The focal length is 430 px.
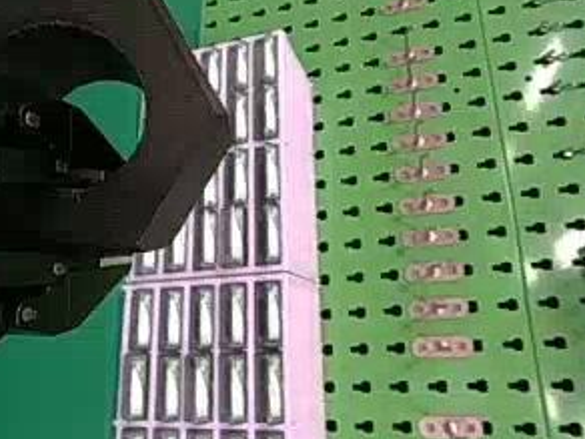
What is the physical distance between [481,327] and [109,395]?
1.546 feet

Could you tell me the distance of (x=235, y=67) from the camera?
597 millimetres

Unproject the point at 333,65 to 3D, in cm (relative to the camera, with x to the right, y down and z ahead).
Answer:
(6.9, -25.9, 72.1)

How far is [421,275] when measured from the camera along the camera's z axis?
0.596 meters

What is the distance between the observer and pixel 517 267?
1.841 ft

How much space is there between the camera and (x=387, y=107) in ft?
2.211

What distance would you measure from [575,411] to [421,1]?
63.6 cm

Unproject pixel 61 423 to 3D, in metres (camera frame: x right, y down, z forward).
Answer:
(-0.238, 0.211, 0.449)

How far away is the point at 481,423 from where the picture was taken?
0.531m

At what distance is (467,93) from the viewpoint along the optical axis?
0.639 m

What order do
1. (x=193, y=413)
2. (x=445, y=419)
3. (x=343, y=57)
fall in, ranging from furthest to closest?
(x=343, y=57)
(x=445, y=419)
(x=193, y=413)

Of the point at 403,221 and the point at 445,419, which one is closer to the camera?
the point at 445,419

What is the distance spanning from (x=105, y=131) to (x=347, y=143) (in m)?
0.348

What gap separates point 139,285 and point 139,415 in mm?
152

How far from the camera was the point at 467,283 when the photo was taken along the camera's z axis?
576 mm

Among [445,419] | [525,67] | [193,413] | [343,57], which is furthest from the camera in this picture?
[343,57]

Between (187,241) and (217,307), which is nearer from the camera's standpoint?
(217,307)

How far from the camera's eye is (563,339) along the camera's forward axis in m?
0.530

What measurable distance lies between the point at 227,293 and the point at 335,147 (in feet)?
0.992

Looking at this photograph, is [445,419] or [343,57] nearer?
[445,419]

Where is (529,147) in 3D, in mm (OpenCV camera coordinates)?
(333, -101, 593)

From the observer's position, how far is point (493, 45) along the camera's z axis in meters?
0.645

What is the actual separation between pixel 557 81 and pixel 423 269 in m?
0.334
